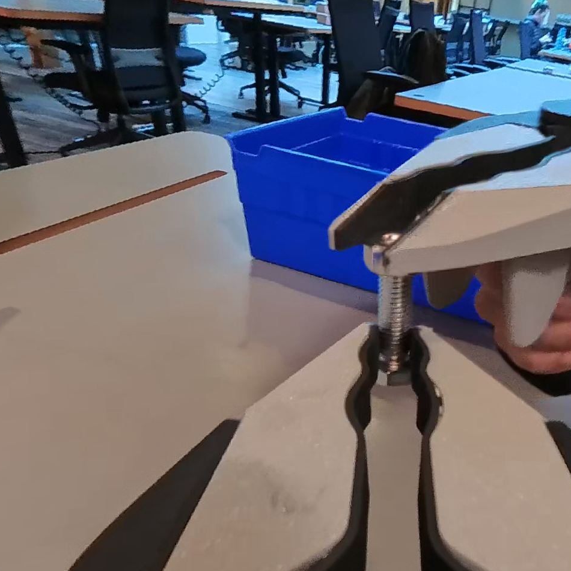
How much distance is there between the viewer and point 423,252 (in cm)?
11.7

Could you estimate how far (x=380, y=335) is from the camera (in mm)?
131

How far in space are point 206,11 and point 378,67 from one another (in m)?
1.853

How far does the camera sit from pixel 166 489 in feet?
0.268

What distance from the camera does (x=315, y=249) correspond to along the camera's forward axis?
16.76 inches

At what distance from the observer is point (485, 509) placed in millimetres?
66

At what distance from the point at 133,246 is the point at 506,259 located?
1.325 ft

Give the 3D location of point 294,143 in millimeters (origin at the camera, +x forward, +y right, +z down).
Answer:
(510, 17, -132)

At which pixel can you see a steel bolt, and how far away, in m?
(392, 303), 0.127 m

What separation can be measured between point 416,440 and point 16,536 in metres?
0.191

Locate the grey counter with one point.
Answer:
(100, 328)

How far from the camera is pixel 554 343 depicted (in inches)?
7.05

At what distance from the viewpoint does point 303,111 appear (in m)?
5.160

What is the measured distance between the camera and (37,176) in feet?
2.119

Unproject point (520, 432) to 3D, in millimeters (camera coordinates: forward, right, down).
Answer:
(81, 44, 27)
